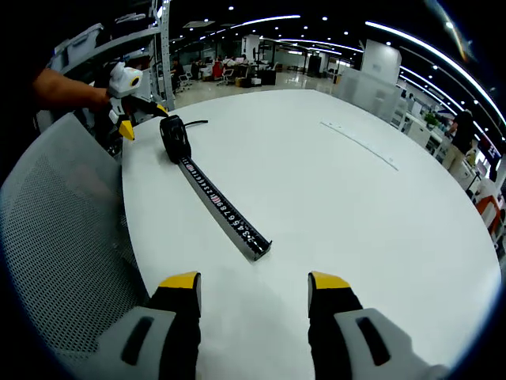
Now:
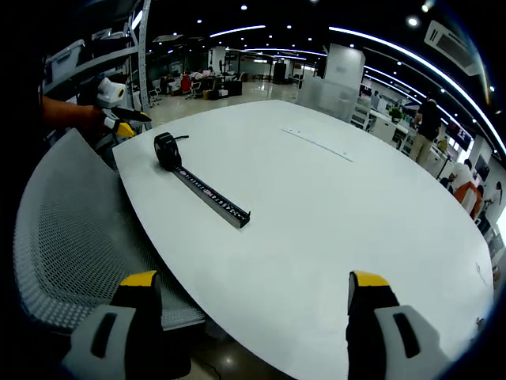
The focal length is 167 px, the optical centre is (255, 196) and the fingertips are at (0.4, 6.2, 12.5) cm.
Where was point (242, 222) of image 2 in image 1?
[257, 253]
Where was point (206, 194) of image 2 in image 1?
[213, 202]
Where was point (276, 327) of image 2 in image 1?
out of view
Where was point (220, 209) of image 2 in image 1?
[229, 228]
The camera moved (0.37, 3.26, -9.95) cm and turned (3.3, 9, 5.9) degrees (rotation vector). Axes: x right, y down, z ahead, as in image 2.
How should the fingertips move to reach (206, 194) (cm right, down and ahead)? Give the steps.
In image 1: (213, 202)
Lens distortion: small
Without the rotation = (213, 202) rotated by (-3.3, -9, -5.9) degrees = (185, 218)
Parallax in y = 218 - 194 = 24 px
Pixels from centre = 218 - 196 = 22 px
Depth = (focal length * move down - pixels from centre * move ahead) / parallax = (167 * 3.26 - 22 * (-9.95)) / 24 = (544.42 - (-218.9)) / 24 = 763.32 / 24 = 31.8 cm
Right of the camera ~ -9.5 cm
Down from the camera ~ -0.3 cm
From the fingertips = (right, down, depth) - fingertips = (-9.5, -0.3, 31.8) - (0.4, 6.2, 12.5) = (-9.9, -6.5, 19.3) cm
Would the fingertips close on that exact spot? no
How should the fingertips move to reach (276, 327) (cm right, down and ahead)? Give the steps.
In image 1: out of view, so can't triangulate
Estimated depth ~ 16.5 cm
Right of the camera ~ 2.7 cm
Down from the camera ~ 16.8 cm
From the fingertips = (right, down, depth) - fingertips = (2.7, 16.8, 16.5) - (0.4, 6.2, 12.5) = (2.3, 10.6, 4.0) cm
Would the fingertips close on that exact spot? no
